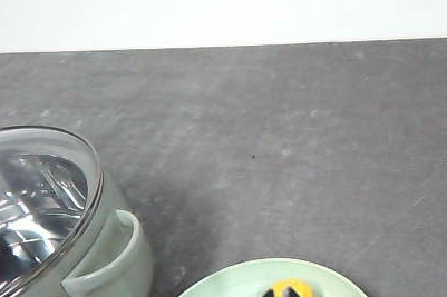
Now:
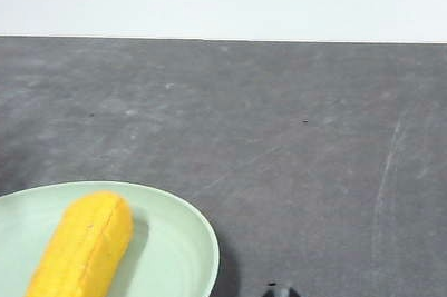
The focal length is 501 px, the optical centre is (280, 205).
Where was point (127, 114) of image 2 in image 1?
[283, 154]
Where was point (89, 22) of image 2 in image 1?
[231, 33]
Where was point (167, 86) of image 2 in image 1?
[313, 114]
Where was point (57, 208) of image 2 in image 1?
[251, 281]
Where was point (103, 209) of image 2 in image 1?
out of view
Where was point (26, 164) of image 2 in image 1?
[213, 219]
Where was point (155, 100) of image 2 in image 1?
[304, 135]
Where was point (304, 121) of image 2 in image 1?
out of view
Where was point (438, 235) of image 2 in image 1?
out of view
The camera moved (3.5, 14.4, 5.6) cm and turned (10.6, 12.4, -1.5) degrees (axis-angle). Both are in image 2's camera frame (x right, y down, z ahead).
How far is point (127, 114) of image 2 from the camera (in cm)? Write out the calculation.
Same point in image 1: (283, 154)
Lens distortion: small
With the camera's turn undone = (283, 154) rotated by (-10.6, -12.4, 1.5) degrees = (173, 246)
Shift in y = 246 - 114 = 132 px
Pixels from centre = 246 - 205 = 41 px
Depth = (focal length * move down - pixels from centre * move ahead) / shift = (501 * 14.4 - 41 * 5.6) / 132 = (7214.4 - 229.6) / 132 = 6984.8 / 132 = 52.9 cm
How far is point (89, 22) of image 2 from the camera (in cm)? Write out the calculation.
Same point in image 1: (231, 33)
Lens distortion: small
With the camera's turn undone = (231, 33) rotated by (-10.6, -12.4, 1.5) degrees = (125, 124)
Shift in y = 124 - 22 = 102 px
Pixels from centre = 124 - 205 = -81 px
Depth = (focal length * move down - pixels from centre * move ahead) / shift = (501 * 14.4 - (-81) * 5.6) / 102 = (7214.4 - (-453.6)) / 102 = 7668 / 102 = 75.2 cm
